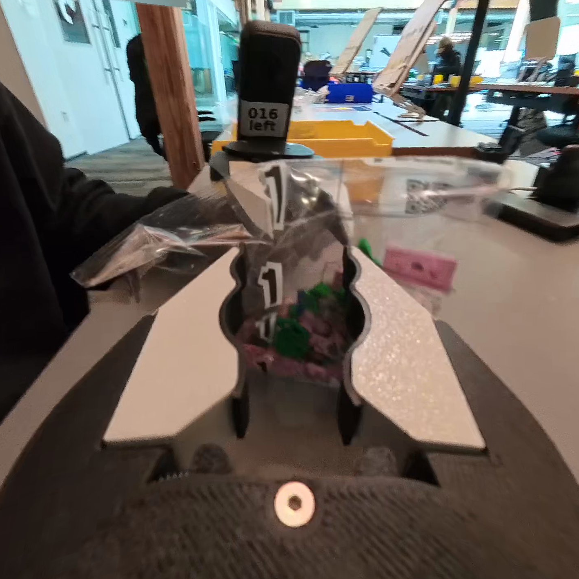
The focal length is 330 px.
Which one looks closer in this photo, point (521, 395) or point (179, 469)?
point (179, 469)

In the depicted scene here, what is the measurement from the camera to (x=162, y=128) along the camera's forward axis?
5.934ft

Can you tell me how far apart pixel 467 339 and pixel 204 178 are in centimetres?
64.7

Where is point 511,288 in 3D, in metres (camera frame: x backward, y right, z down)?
(-0.334, 0.230, -0.001)

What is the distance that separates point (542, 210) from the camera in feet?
1.475

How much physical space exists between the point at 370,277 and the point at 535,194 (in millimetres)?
620

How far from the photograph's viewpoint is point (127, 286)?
36.4cm

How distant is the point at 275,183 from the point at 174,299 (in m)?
0.088

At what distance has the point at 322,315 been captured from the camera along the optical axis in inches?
5.86

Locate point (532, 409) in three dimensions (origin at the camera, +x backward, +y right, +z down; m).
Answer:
(-0.219, 0.163, 0.080)

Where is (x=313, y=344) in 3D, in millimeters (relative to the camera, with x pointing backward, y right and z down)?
(-150, 11, 24)

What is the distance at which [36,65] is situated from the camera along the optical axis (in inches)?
130.69

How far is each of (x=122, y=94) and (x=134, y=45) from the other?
3.548 metres

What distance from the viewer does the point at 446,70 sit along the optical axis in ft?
13.550

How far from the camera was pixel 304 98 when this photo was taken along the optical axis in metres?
1.839

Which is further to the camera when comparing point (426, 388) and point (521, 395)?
point (521, 395)

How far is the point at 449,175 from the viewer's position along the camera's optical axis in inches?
7.26

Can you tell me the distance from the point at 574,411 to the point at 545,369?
37mm

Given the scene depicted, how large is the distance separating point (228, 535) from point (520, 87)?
2950 millimetres

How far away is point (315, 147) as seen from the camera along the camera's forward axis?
495 mm
